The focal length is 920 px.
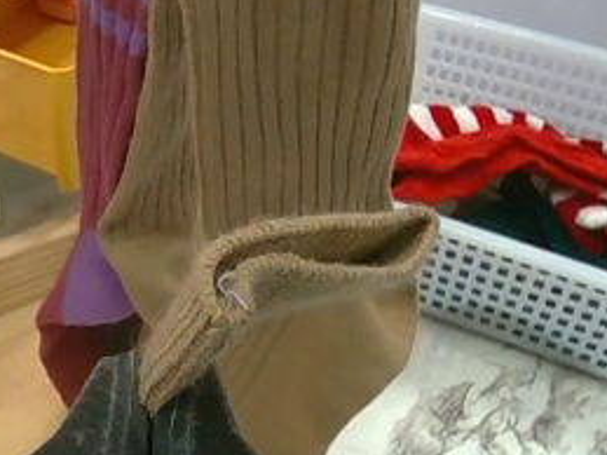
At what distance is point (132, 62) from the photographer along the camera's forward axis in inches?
13.20

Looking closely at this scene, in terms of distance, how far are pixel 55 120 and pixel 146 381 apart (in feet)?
1.312

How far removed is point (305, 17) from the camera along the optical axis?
22.1 centimetres

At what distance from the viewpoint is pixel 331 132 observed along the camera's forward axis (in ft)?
0.776

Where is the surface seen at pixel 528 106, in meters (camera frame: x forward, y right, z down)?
(0.734, 0.171, -0.092)

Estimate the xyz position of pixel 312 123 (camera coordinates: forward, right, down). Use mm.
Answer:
(235, 2, -26)

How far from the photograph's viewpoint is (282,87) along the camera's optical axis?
230mm

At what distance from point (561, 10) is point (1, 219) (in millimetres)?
496

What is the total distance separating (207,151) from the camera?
0.243 metres

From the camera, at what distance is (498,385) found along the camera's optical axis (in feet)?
1.909

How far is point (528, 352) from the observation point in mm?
607

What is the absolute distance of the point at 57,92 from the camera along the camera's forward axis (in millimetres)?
484

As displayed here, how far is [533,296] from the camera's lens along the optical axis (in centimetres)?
55.7

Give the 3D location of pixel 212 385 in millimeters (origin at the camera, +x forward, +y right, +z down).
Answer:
(123, -13, 21)
